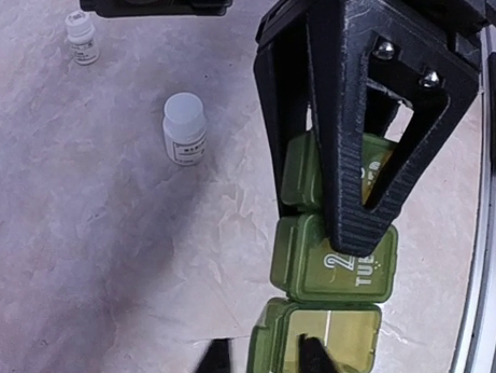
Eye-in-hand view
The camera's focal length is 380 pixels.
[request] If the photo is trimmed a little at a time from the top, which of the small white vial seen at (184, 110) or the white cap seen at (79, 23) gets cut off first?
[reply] The white cap
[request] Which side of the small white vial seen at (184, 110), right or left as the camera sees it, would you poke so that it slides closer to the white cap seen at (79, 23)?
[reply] Right
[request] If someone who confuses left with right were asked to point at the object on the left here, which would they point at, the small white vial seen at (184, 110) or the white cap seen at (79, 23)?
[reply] The small white vial
